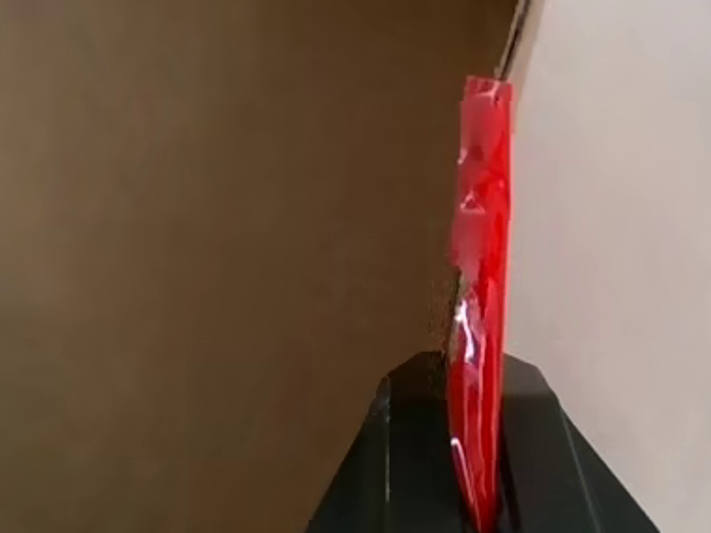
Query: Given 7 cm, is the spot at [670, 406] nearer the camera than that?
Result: no
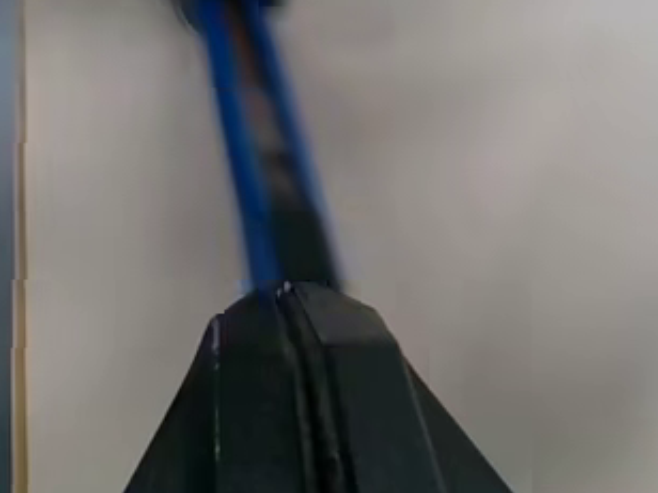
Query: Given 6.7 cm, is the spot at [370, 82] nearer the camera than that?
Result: no
